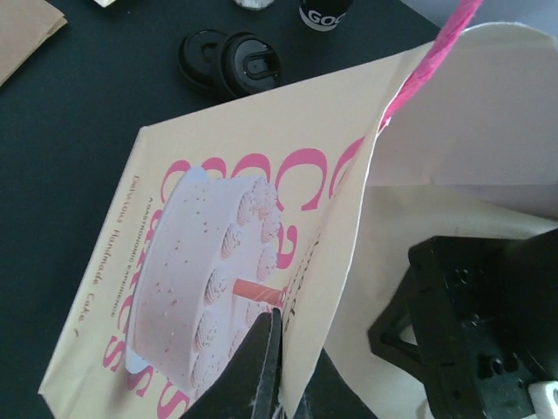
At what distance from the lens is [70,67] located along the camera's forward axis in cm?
40.1

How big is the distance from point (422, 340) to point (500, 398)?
29 millimetres

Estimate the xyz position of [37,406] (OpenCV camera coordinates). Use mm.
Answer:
(-228, 183, 319)

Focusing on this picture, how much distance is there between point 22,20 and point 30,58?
0.04 metres

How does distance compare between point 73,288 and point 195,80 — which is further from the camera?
point 195,80

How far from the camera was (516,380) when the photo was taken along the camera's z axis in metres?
0.12

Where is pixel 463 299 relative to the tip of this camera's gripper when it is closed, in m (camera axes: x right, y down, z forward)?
(0.066, -0.001, 0.029)

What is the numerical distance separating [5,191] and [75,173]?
0.07 m

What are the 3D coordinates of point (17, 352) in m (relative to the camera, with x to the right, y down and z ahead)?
(-0.253, 0.135, 0.325)

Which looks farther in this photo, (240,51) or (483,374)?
(240,51)

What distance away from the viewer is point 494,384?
11.5 centimetres

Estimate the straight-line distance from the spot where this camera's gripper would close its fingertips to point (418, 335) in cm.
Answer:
6.9

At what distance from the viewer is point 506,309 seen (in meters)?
0.13

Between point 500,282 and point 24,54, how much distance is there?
496 mm

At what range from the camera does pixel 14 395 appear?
317 mm

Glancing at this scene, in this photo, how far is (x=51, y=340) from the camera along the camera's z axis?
33.4cm

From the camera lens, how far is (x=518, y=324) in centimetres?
12.4

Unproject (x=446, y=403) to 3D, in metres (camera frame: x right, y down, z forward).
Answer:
(0.060, 0.069, 0.122)

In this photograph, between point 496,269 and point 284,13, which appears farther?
point 284,13

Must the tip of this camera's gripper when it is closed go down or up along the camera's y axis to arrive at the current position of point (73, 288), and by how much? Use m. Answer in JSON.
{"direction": "down", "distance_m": 0.046}

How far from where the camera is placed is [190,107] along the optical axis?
421 millimetres

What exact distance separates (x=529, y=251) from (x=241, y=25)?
45.6 centimetres

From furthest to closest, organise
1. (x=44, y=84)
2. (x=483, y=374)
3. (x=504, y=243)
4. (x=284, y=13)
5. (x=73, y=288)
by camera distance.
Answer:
(x=284, y=13) → (x=44, y=84) → (x=73, y=288) → (x=504, y=243) → (x=483, y=374)

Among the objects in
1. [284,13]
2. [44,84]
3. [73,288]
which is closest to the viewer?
[73,288]

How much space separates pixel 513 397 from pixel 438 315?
3.5 cm

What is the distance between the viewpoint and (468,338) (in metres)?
0.12

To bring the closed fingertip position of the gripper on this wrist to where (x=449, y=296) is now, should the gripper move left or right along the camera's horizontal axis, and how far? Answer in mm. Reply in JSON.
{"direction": "right", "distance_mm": 60}
